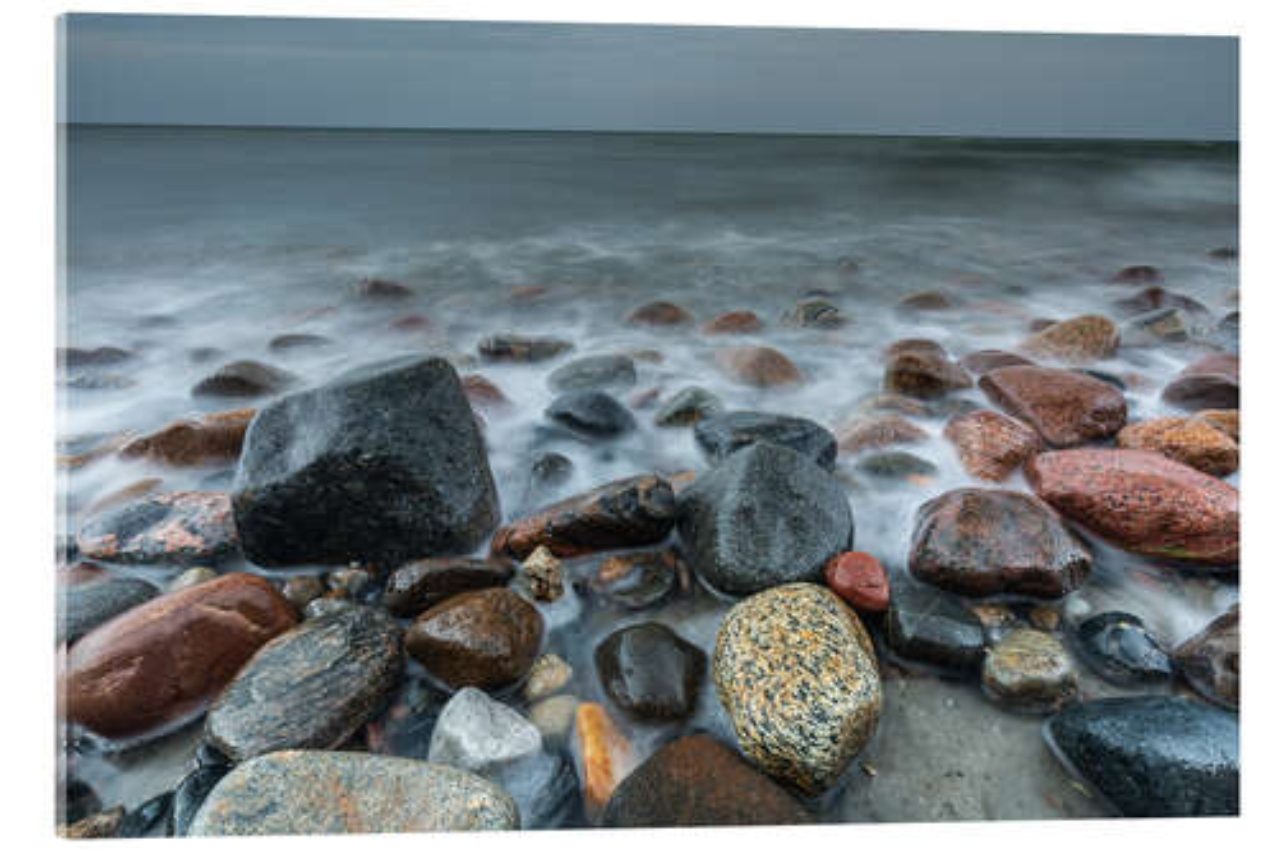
How far away does the wet stone at [351, 798] sit from the point where this was shot?
A) 40 cm B) 68 cm
B
How far apart are the large black boulder at [366, 471] and pixel [969, 655] in real space, point to point?
A) 51 cm B) 75 cm C) 110 cm
B
What distance is the large black boulder at [366, 471] from the camera at?
A) 299 cm B) 94 cm C) 533 cm D) 168 cm
B
Quick one: depth of pixel [969, 655]?
A) 125 cm B) 83 cm
B
